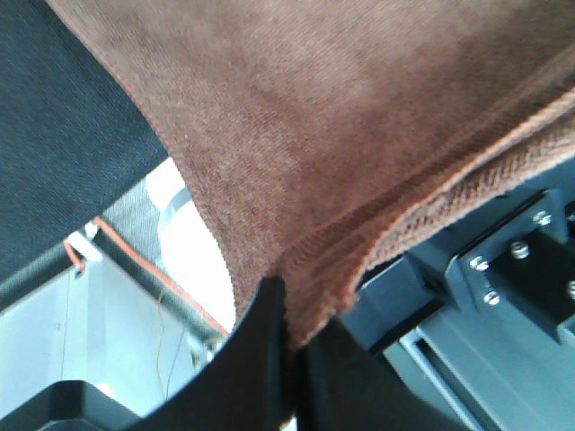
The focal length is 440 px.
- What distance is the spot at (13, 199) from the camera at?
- 0.20 meters
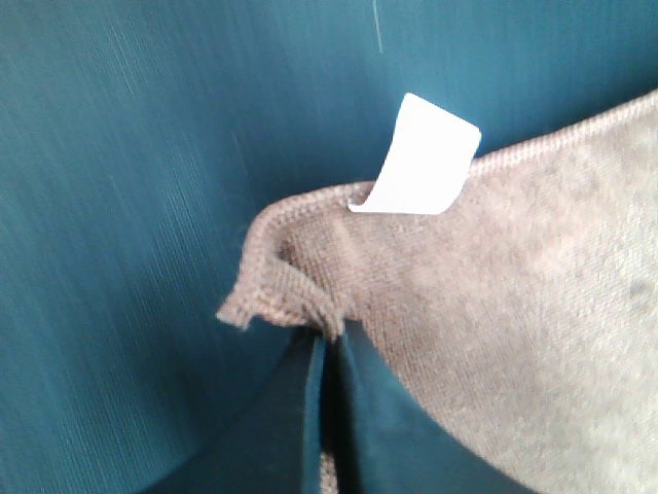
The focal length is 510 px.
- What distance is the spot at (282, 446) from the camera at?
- 0.07 meters
